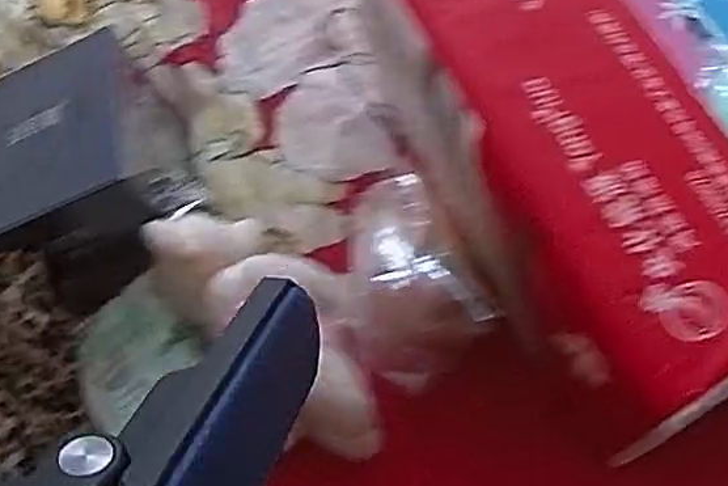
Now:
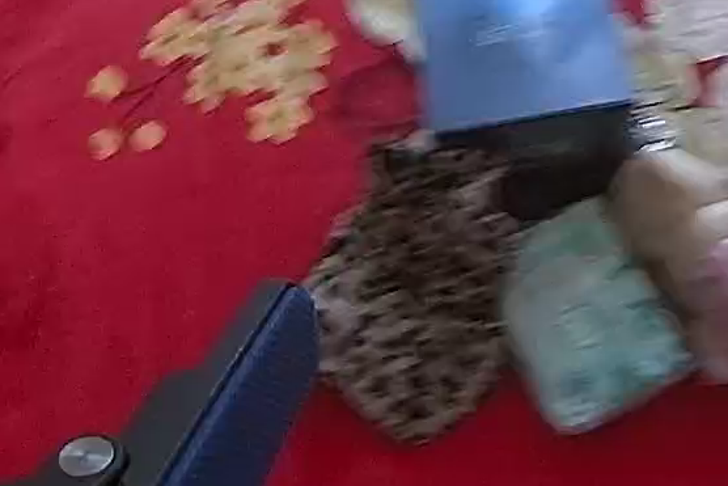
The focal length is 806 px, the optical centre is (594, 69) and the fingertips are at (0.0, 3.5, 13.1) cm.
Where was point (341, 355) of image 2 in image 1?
out of view
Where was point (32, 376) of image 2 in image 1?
out of view
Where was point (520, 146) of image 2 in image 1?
[52, 239]
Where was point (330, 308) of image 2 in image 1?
out of view
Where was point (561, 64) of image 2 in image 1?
[67, 152]
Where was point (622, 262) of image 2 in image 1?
[172, 335]
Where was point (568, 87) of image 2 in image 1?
[70, 175]
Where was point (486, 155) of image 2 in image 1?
[21, 254]
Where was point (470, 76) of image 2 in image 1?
[1, 179]
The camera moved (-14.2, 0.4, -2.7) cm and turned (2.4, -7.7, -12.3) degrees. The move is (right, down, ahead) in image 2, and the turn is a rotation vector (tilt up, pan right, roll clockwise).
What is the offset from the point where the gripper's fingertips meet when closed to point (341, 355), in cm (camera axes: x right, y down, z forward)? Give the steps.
Match in image 1: out of view, so can't triangulate
Depth by eye ≈ 25.9 cm
Right of the camera ≈ -8.9 cm
Down from the camera ≈ 10.0 cm
From the fingertips = (right, down, depth) - fingertips = (-8.9, 10.0, 25.9) - (0.0, 3.5, 13.1) = (-8.9, 6.5, 12.8) cm
Would the fingertips close on that exact spot? no
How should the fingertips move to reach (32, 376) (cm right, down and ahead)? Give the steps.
Match in image 1: out of view, so can't triangulate
Depth by eye ≈ 24.1 cm
Right of the camera ≈ -22.0 cm
Down from the camera ≈ 12.0 cm
From the fingertips = (right, down, depth) - fingertips = (-22.0, 12.0, 24.1) - (0.0, 3.5, 13.1) = (-22.0, 8.5, 11.0) cm
Would the fingertips close on that exact spot? no
